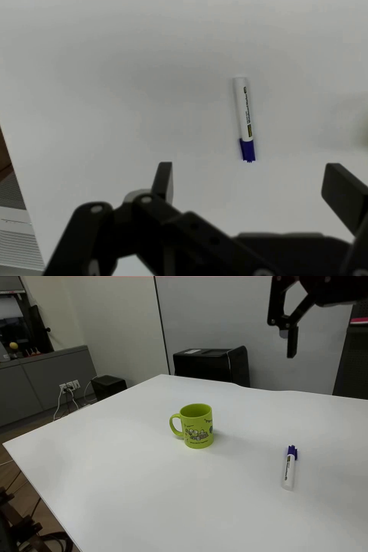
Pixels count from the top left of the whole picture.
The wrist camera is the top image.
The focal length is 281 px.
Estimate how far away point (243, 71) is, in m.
0.392
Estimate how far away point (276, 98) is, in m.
0.407
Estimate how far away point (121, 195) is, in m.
0.490
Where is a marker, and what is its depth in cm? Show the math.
Location: (245, 118)
Edge pixels: (239, 77), (249, 161)
Size in the image = √((249 - 239)² + (161 - 77)²) = 85 px
Actual size ≈ 13.2 cm
Distance from the camera = focal length · actual size / size in the image = 281 · 13.2 / 85 = 43.6 cm
